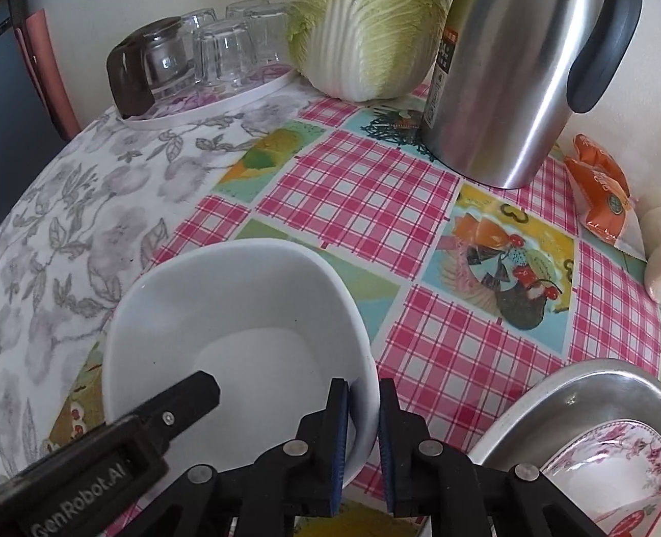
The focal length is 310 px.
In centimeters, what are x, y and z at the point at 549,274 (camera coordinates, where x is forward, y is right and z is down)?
(19.7, 16.6, 0.0)

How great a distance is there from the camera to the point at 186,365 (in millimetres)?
147

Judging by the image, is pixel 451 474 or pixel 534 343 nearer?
pixel 451 474

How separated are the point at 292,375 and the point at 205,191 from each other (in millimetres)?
168

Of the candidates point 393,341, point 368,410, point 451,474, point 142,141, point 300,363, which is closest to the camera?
point 451,474

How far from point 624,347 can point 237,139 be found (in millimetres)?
389

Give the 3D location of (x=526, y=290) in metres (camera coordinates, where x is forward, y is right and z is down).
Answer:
(0.189, 0.136, 0.012)

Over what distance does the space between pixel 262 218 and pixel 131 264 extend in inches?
4.21

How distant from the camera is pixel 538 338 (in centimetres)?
17.0

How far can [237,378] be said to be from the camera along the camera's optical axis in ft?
0.49

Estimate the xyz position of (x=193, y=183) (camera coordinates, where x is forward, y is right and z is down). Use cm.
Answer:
(24.4, -11.7, -7.5)

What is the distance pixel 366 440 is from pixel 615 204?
0.29 m

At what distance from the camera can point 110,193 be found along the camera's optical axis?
246 mm

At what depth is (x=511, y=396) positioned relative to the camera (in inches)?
6.02

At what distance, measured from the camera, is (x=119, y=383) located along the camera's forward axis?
10.7cm

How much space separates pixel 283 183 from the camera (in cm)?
23.6

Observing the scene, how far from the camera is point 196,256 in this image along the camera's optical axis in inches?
5.15

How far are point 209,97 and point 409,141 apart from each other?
231 mm

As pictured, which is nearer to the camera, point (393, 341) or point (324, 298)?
point (324, 298)

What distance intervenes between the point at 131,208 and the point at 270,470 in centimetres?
25.5

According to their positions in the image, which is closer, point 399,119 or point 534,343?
point 534,343

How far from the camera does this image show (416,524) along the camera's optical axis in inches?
4.67

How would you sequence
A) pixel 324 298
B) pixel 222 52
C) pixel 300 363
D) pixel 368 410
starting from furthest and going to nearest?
pixel 222 52
pixel 300 363
pixel 324 298
pixel 368 410
